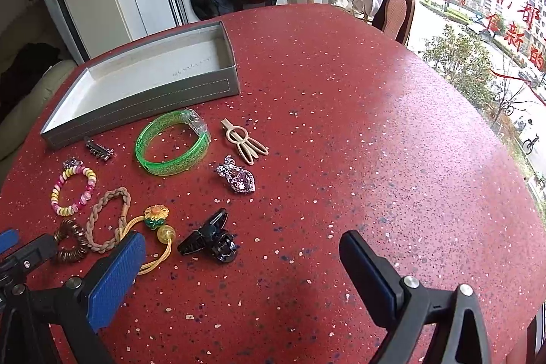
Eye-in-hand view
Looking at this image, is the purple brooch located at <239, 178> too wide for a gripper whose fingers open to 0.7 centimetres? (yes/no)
Yes.

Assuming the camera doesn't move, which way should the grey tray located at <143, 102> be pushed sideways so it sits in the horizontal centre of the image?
Right.

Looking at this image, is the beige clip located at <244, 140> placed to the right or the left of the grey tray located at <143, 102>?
Right.

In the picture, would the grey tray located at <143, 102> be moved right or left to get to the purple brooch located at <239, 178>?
Right.

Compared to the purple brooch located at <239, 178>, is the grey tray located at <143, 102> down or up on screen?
Up.

